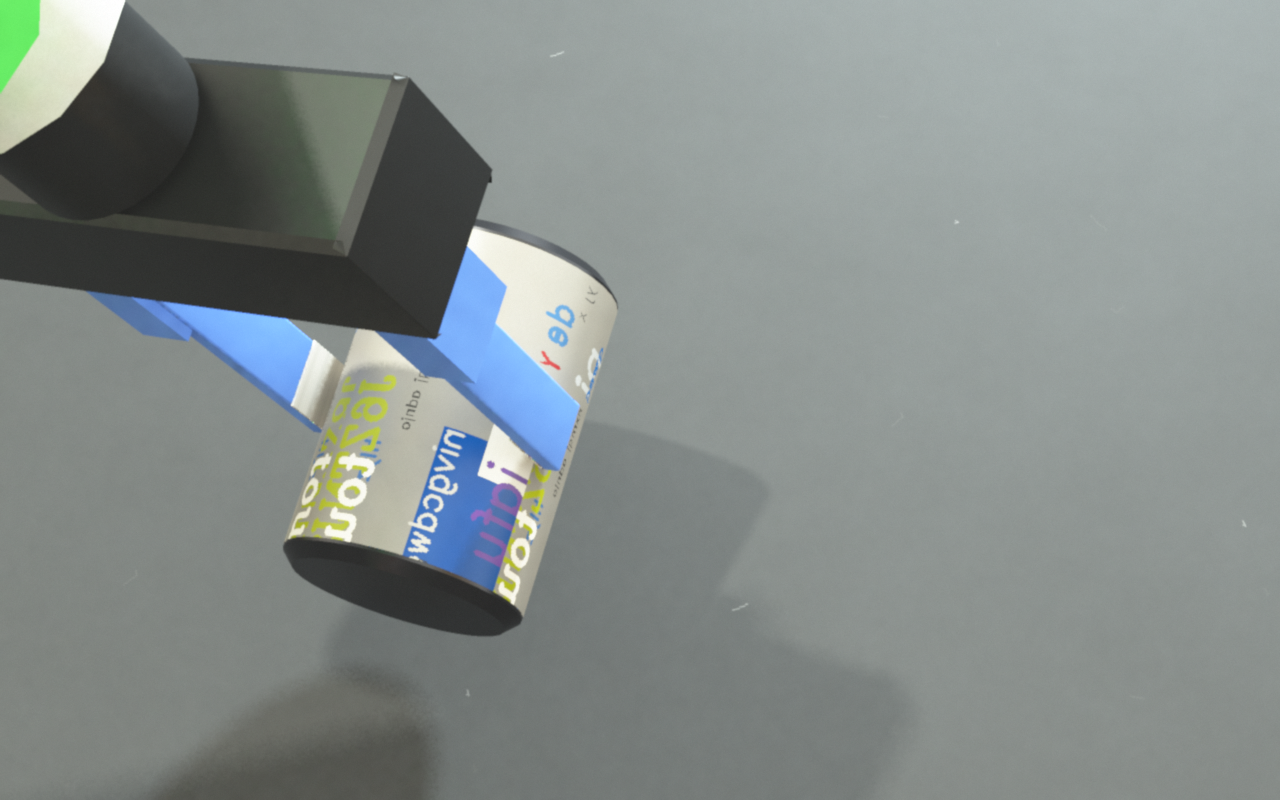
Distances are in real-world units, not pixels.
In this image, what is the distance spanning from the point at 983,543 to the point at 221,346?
270 mm

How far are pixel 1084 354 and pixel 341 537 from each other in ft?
0.985

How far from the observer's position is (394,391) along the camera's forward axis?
2.333ft

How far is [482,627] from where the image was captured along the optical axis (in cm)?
73.3

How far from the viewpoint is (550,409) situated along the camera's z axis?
27.76 inches

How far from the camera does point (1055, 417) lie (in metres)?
0.850

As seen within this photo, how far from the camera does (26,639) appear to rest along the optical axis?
2.613 feet

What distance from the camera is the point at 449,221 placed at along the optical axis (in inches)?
23.02

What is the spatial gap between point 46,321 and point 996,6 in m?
0.389

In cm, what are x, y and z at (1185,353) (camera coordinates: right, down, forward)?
(19.3, -1.6, 86.8)

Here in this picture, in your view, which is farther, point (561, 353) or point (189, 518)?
point (189, 518)

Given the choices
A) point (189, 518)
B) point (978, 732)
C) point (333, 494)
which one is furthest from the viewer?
point (189, 518)

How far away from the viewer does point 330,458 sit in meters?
0.715

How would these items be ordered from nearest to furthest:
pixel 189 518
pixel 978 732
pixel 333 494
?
pixel 333 494 < pixel 978 732 < pixel 189 518

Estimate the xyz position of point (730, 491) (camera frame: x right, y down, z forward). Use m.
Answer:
(0.031, 0.031, 0.832)

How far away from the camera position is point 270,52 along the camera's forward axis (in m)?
0.962

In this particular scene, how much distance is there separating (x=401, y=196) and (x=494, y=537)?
0.544ft

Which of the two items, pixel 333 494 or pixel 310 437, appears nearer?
pixel 333 494

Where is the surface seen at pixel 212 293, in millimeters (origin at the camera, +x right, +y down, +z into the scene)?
(-105, -26, 603)

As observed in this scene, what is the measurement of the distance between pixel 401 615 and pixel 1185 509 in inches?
10.58

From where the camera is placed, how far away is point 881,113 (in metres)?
0.941

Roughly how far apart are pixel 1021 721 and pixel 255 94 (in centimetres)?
34.0
